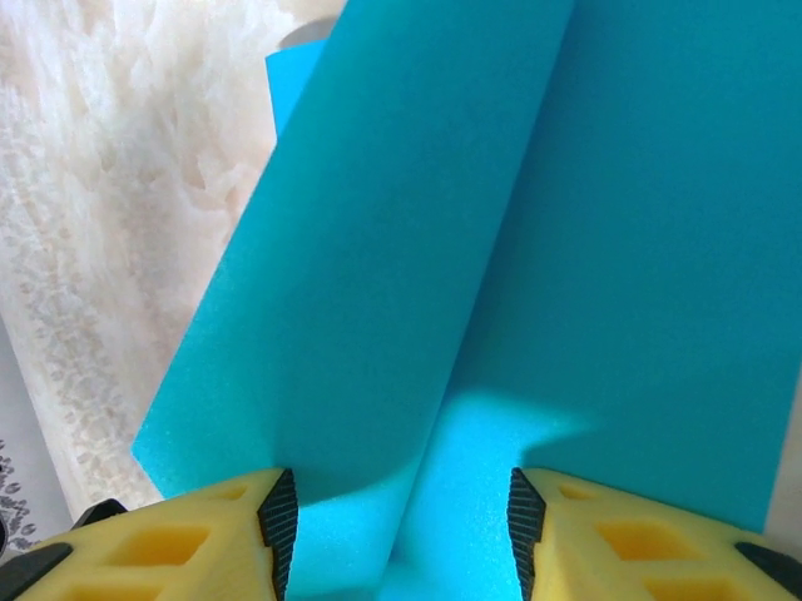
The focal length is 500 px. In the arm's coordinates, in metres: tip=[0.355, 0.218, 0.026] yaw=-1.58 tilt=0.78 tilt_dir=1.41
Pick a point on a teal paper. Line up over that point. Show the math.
Teal paper: at (313, 363)
Going straight down, the gripper lands at: (413, 485)
Gap right in the picture ≈ -0.015 m
Gap up in the picture ≈ 0.024 m
Picture right, in the arm's axes = (cos(yaw), sin(yaw)) = (cos(-1.58), sin(-1.58)) = (-0.009, -1.000)
Picture up, in the arm's axes = (-sin(yaw), cos(yaw)) = (1.000, -0.009)
Move = gap right × picture right + gap up × picture up = -0.015 × (-0.009, -1.000) + 0.024 × (1.000, -0.009) = (0.024, 0.015) m
New position = tip + move = (0.355, 0.218) + (0.024, 0.015) = (0.379, 0.233) m
Length of the move = √(0.024² + 0.015²) = 0.028 m
Lined up before moving (within 0.02 m)? 0.028 ≥ 0.02, so no
